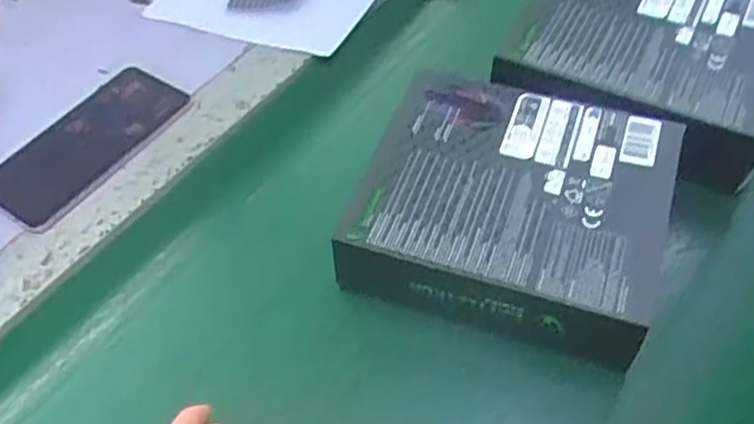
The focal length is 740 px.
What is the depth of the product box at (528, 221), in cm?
47.7
